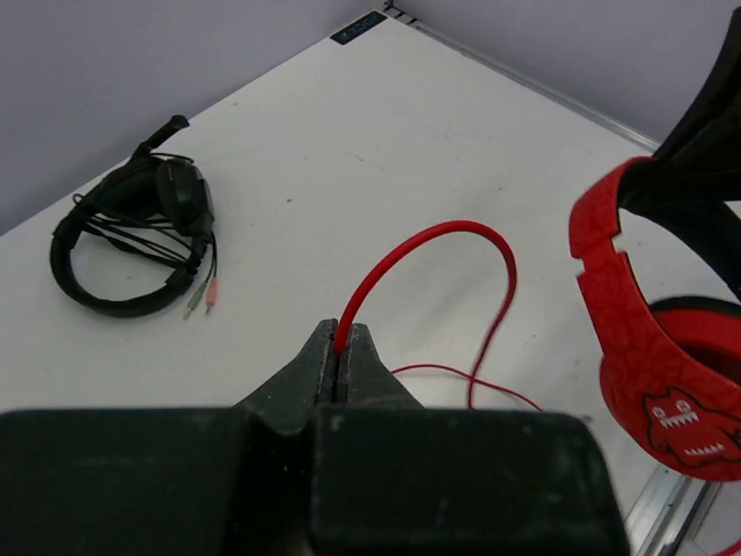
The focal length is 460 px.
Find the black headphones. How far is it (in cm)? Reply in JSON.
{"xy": [158, 191], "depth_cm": 49.1}
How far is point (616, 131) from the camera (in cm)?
63.6
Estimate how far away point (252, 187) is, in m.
0.59
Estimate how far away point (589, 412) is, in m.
0.44
